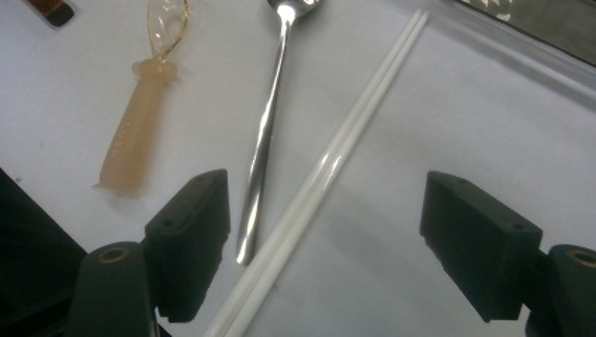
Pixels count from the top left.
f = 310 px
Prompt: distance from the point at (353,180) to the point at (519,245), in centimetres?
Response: They're about 9.5 centimetres apart.

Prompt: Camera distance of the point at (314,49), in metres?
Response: Somewhere near 0.181 metres.

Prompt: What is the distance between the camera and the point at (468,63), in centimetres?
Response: It's roughly 17.2 centimetres from the lens.

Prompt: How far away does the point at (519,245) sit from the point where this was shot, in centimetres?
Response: It's roughly 6.5 centimetres from the lens.

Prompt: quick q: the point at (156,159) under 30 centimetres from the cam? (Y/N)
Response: Y

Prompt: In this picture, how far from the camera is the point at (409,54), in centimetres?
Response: Looks like 17.6 centimetres.

